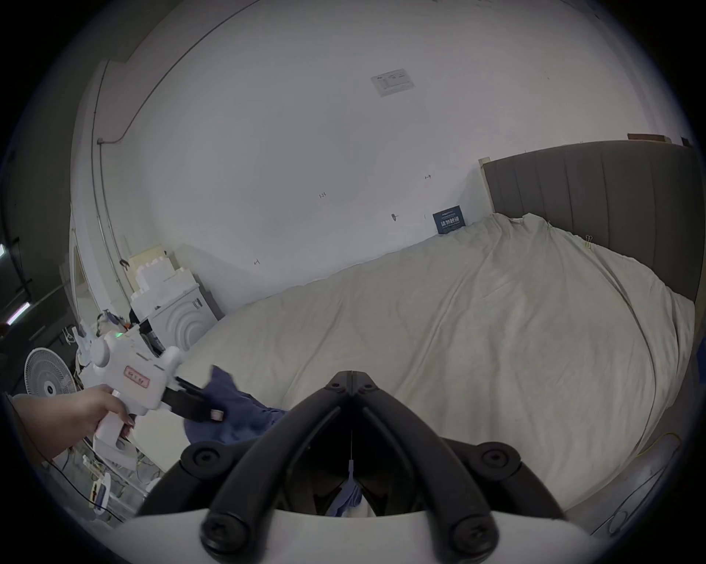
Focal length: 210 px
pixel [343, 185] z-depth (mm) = 1121
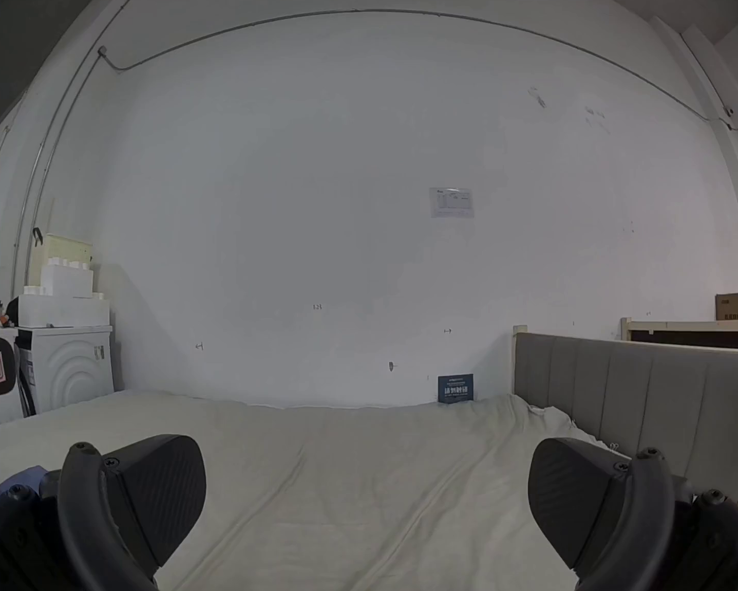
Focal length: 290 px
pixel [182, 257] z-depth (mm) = 1361
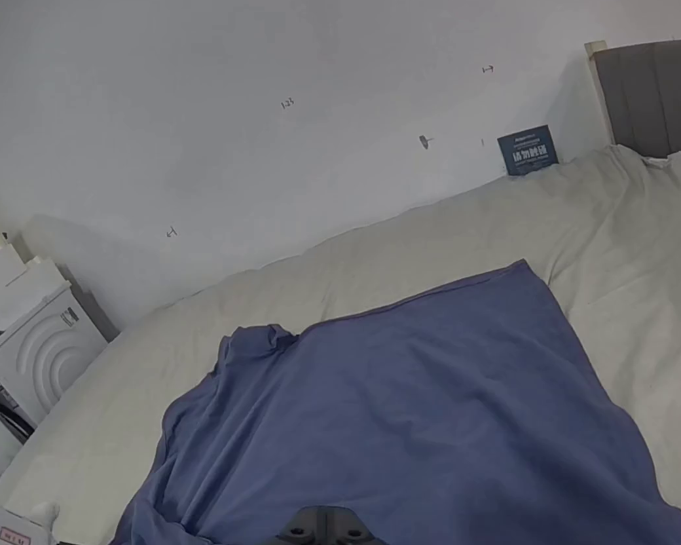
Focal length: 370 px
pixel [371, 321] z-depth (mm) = 582
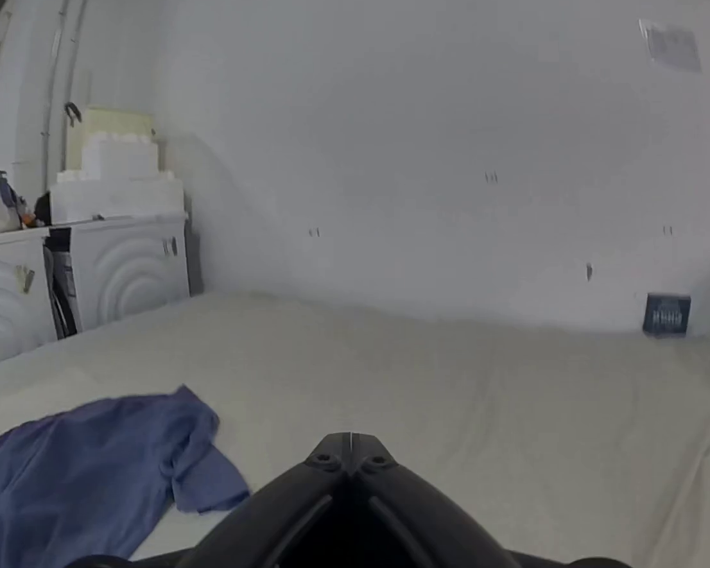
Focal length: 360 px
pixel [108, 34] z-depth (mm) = 1551
